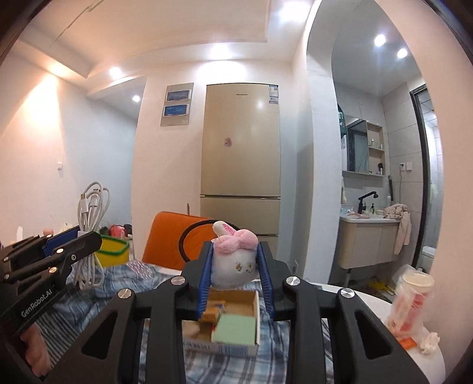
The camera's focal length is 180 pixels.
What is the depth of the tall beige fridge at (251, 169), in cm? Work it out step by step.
Real size ≈ 51.3 cm
Endpoints: (201, 168), (279, 170)
Size in pixels = √((279 − 201)² + (170 − 168)²) = 78 px
Distance from the camera = focal length × real size / size in pixels = 180 × 51.3 / 78 = 118.4 cm
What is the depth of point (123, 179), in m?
3.009
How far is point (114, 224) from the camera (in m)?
2.837
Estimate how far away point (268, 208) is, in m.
1.167
